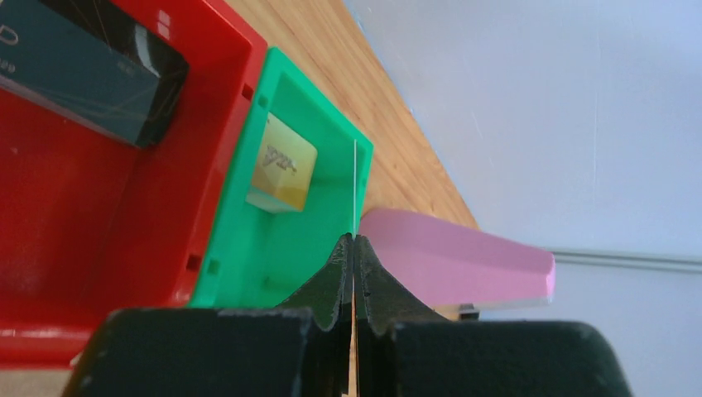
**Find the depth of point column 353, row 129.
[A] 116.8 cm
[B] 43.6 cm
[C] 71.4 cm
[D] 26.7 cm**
[D]

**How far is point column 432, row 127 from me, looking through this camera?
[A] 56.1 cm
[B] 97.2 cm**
[A]

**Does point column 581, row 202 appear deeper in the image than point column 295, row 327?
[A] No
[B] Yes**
[B]

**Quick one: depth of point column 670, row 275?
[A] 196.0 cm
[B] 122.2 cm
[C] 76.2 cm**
[C]

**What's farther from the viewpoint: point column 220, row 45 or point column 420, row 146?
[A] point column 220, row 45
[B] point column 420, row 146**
[B]

